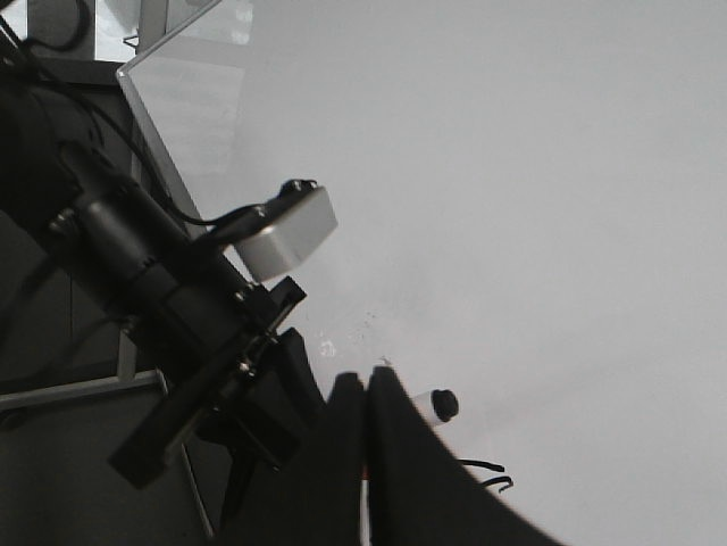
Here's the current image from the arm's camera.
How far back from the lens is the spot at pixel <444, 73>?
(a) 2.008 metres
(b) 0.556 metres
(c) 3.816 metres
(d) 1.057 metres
b

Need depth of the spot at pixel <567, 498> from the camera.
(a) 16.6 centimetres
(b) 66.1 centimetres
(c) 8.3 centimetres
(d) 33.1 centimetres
d

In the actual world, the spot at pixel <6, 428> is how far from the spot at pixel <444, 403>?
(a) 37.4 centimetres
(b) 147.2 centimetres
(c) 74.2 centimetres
b

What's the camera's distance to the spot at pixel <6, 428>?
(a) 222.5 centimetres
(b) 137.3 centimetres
b

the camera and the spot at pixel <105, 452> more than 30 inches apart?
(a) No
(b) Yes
b

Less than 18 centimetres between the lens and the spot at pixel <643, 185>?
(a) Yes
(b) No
b

